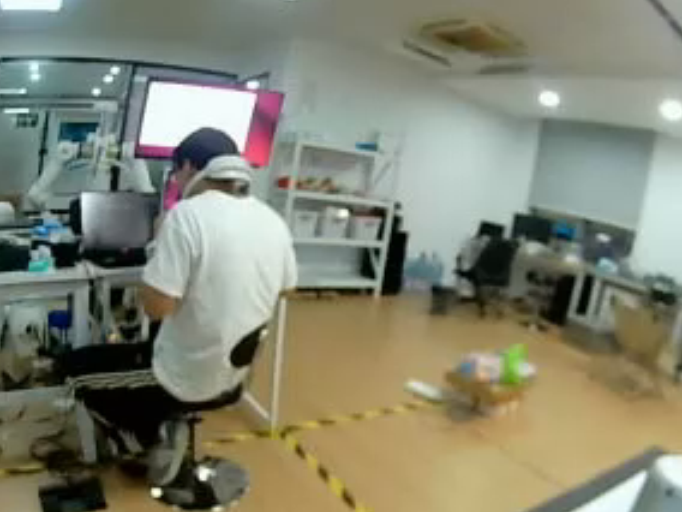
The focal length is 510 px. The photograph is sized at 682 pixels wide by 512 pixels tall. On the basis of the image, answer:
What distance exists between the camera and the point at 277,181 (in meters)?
4.86

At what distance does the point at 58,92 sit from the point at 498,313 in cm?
545.0

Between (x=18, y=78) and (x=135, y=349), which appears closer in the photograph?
(x=135, y=349)

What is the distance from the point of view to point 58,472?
1.60m

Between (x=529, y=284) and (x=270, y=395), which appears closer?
(x=270, y=395)

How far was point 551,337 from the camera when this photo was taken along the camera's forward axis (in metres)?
4.66

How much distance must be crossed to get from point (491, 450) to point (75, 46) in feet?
18.20

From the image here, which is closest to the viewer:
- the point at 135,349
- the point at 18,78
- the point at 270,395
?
the point at 135,349

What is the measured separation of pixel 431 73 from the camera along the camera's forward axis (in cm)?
528.6

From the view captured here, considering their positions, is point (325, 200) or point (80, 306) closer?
point (80, 306)

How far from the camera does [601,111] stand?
481.5cm

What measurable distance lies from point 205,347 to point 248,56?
16.132 feet

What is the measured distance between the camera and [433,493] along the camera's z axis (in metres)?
1.80

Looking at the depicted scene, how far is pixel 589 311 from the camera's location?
16.266 ft

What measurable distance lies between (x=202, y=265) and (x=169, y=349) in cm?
28.3

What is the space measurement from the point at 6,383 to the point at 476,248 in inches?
184.91

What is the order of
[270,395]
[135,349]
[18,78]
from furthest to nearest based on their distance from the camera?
1. [18,78]
2. [270,395]
3. [135,349]

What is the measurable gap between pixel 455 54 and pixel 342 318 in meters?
2.75

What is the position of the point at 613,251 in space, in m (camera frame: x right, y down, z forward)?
(2.941, -0.174, 5.029)

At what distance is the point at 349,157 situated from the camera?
5257mm

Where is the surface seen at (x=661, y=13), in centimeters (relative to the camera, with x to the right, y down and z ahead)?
(184.4, -165.3, 245.3)

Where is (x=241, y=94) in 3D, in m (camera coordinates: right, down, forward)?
(-0.443, -0.723, 2.150)

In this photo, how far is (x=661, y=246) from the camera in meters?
4.54
